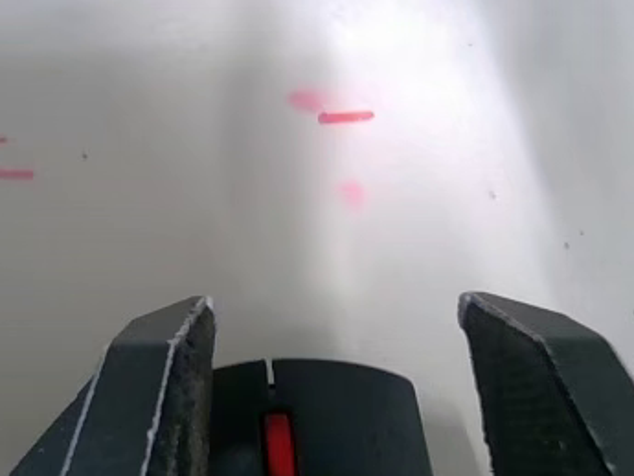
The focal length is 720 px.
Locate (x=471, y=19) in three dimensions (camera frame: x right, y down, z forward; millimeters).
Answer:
(43, -61, 209)

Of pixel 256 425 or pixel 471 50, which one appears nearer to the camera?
pixel 256 425

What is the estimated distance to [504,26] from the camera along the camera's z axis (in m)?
0.209

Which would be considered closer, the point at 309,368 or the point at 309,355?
the point at 309,368

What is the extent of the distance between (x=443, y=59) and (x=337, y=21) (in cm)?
3.1

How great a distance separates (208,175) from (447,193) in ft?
0.195

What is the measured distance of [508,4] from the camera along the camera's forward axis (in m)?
0.213

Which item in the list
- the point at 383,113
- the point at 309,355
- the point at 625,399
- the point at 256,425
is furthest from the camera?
the point at 383,113

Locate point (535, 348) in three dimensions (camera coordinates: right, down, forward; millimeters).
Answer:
(23, 12, 77)

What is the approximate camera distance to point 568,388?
7.0 centimetres

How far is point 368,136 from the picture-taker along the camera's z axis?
18.9 centimetres

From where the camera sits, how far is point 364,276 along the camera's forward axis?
17.1 cm

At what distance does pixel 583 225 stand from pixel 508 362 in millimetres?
109

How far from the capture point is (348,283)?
17.0 cm

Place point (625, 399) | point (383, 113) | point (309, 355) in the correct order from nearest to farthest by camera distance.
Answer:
point (625, 399), point (309, 355), point (383, 113)

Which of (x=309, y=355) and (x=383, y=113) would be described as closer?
(x=309, y=355)

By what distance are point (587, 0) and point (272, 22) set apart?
0.092 metres

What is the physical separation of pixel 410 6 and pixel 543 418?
0.159m

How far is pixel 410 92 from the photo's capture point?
0.644ft

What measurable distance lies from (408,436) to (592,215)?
8.7cm

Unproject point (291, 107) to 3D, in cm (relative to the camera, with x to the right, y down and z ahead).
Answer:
(-0.7, -3.4, 19.0)

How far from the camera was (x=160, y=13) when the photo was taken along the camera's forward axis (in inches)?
7.87

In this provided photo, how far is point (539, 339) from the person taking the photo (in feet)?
0.254
